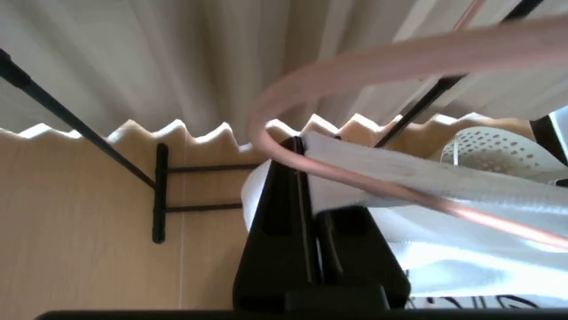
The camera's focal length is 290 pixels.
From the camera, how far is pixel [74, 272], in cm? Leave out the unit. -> 104.5
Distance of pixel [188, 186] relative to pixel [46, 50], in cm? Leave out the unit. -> 63.4
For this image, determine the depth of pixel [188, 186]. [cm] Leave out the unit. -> 117.8
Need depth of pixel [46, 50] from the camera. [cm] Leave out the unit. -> 71.6
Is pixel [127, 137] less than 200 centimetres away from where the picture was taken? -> Yes
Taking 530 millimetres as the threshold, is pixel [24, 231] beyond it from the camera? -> Yes
